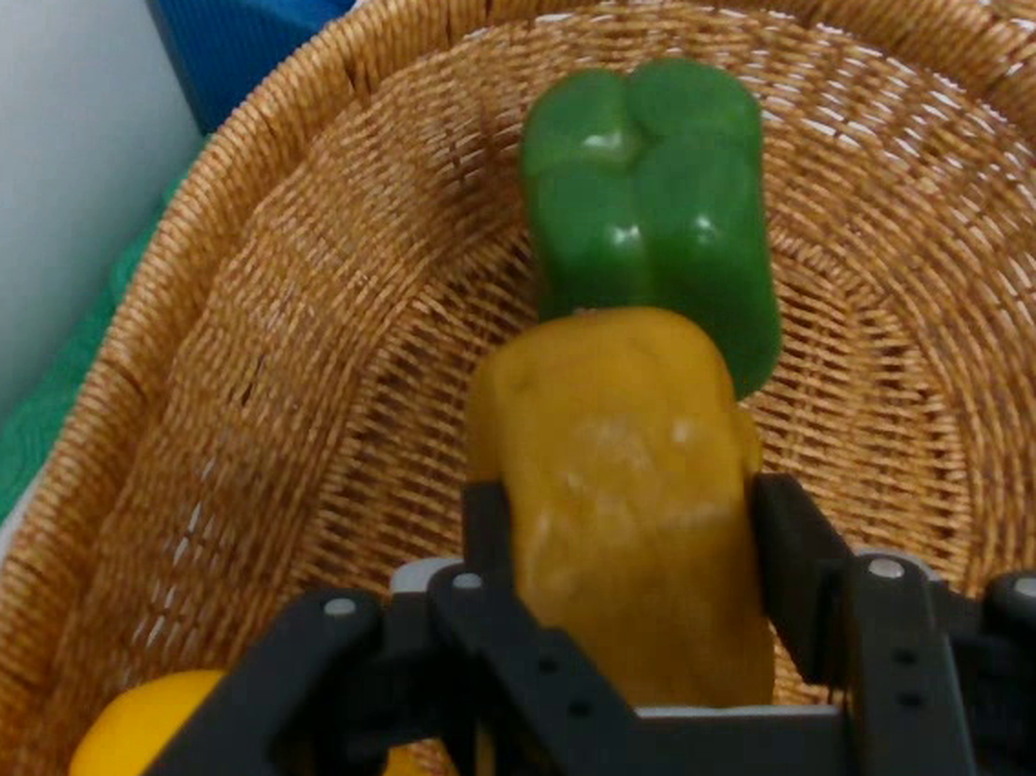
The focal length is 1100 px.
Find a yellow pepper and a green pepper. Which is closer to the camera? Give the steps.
Yellow pepper: pixel (611, 429), depth ≈ 18.4 cm
Green pepper: pixel (640, 161), depth ≈ 25.0 cm
Comparison: 18.4 < 25.0
Answer: yellow pepper
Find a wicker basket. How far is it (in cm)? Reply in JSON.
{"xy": [258, 450], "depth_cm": 29.9}
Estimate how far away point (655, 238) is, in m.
0.245
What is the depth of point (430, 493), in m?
0.309
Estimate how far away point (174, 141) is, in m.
0.624
